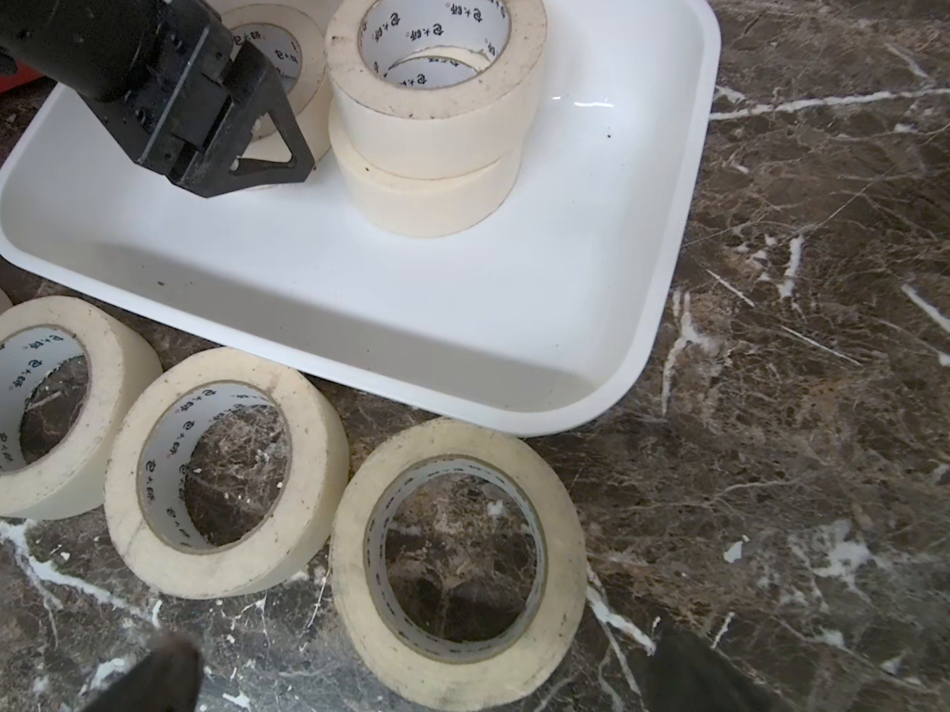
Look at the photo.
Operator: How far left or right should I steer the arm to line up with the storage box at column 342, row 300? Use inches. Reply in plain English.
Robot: Lining my fingers up with the storage box at column 342, row 300 takes a sideways move of 2.2 inches left.
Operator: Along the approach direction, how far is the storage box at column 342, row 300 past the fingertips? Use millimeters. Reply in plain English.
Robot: The fingertips would draw level with the storage box at column 342, row 300 after a forward move of 219 millimeters.
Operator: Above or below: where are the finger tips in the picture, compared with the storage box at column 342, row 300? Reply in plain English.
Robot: In the picture, the finger tips are below the storage box at column 342, row 300.
